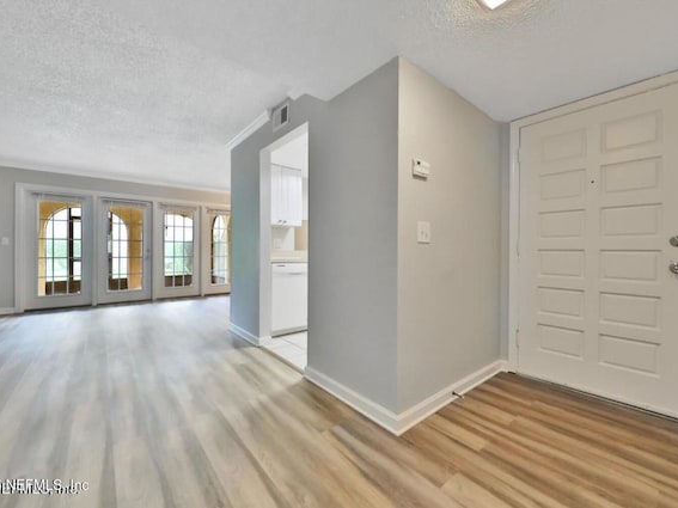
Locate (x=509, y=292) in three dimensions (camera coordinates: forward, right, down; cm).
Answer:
(255, 144, 32)

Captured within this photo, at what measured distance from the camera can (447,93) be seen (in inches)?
80.4

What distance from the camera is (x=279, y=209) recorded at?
396 cm

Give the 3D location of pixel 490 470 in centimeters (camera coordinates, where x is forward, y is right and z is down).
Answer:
(139, 70, 100)

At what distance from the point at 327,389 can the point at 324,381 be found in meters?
0.05

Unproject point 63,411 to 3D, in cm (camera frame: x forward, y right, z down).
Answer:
(185, -168, 96)

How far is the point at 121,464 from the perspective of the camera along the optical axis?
1405mm

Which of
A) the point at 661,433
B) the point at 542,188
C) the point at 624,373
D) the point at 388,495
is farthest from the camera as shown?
the point at 542,188

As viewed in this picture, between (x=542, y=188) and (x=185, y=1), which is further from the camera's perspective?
(x=542, y=188)

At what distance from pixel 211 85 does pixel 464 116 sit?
200 centimetres

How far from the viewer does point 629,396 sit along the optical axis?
6.49ft

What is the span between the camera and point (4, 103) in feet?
9.09

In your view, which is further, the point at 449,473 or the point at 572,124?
the point at 572,124

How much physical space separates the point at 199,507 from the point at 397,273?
4.40 feet

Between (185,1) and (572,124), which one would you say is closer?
(185,1)

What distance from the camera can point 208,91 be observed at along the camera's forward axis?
2548mm

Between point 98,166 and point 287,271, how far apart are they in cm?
400

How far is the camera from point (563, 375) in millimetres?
2258

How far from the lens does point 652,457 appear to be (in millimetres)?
1481

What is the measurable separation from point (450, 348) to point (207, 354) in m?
2.23

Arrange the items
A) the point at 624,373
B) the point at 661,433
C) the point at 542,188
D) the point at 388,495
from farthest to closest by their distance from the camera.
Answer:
1. the point at 542,188
2. the point at 624,373
3. the point at 661,433
4. the point at 388,495

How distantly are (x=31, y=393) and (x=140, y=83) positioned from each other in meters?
2.39

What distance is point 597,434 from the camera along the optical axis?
65.6 inches
